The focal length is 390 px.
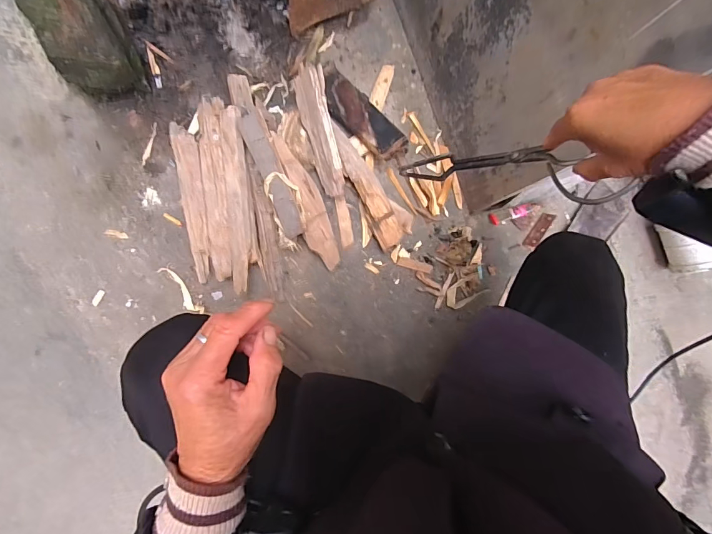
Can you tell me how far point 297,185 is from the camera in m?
0.58

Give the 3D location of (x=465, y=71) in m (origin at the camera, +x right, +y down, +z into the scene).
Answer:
(0.158, -0.281, 0.558)

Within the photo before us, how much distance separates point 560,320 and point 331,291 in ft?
1.14

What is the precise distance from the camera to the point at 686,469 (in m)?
0.75

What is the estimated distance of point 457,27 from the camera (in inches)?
21.37

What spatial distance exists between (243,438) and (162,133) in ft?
1.90

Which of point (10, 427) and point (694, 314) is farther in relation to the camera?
point (694, 314)

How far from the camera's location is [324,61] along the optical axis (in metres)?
0.67

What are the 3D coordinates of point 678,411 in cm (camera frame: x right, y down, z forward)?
(62.6, 28.1, 75.2)

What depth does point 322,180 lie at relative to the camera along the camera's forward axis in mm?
639

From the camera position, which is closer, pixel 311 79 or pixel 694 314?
pixel 311 79

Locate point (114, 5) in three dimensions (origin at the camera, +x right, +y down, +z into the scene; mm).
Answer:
(-393, -424, 631)

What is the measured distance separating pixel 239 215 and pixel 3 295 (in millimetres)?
375

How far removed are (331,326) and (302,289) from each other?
7.9 centimetres

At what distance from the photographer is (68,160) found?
624mm

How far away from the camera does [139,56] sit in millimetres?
636

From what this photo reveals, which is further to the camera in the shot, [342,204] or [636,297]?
[636,297]

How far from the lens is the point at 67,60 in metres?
0.55

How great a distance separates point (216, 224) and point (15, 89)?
39.2 centimetres

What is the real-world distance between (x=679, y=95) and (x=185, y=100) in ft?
2.18

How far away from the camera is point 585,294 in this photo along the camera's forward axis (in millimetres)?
448
